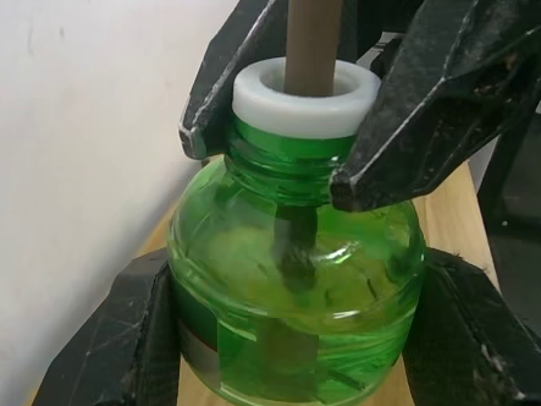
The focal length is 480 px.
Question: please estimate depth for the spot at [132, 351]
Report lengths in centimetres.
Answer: The spot at [132, 351] sits about 6.2 centimetres away.

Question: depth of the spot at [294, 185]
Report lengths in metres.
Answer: Close to 0.066 metres.

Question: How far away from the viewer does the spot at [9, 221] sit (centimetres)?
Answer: Its depth is about 27.0 centimetres.

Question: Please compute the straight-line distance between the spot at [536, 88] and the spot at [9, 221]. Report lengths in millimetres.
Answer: roughly 274 millimetres

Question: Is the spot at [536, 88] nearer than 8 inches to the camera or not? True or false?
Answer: true

